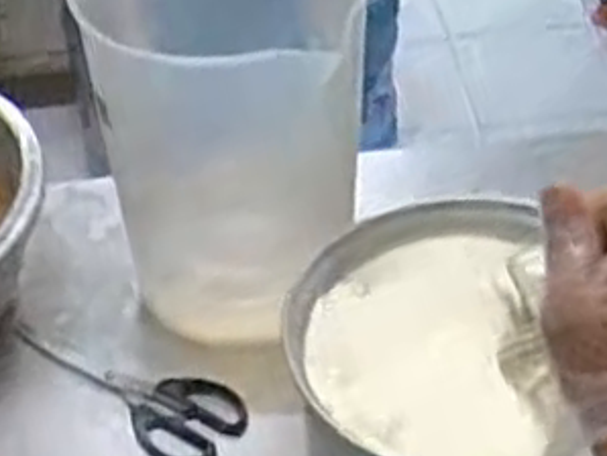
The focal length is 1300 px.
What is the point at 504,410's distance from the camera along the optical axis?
773 millimetres

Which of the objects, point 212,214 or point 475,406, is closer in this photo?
point 475,406

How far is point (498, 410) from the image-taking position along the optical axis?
775mm

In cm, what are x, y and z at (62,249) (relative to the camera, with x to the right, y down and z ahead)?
(-19.1, 1.7, 102.2)

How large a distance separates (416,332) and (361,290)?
0.145 ft

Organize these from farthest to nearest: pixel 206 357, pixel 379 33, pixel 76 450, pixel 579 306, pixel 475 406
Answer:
pixel 379 33
pixel 206 357
pixel 76 450
pixel 475 406
pixel 579 306

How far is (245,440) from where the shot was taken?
872mm

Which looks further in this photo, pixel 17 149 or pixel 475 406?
pixel 17 149

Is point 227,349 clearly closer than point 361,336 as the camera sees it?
No

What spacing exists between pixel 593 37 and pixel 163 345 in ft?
6.078

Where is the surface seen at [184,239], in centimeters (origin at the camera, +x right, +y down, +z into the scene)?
(-8.7, 0.8, 94.3)

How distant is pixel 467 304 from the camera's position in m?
0.829

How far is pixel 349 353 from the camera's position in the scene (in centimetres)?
79.9

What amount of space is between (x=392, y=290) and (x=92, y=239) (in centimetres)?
30.5

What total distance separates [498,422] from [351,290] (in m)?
0.126

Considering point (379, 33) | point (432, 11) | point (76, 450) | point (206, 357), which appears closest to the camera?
point (76, 450)

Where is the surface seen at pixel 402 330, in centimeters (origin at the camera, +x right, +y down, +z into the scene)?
(6.1, 6.4, 81.4)

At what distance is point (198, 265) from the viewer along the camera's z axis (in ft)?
3.107

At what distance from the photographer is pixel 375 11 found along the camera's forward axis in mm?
2048

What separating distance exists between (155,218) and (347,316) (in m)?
0.192

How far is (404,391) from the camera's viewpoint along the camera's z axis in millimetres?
786

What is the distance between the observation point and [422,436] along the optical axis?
0.762 meters

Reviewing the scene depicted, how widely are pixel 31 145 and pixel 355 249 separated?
0.263 meters
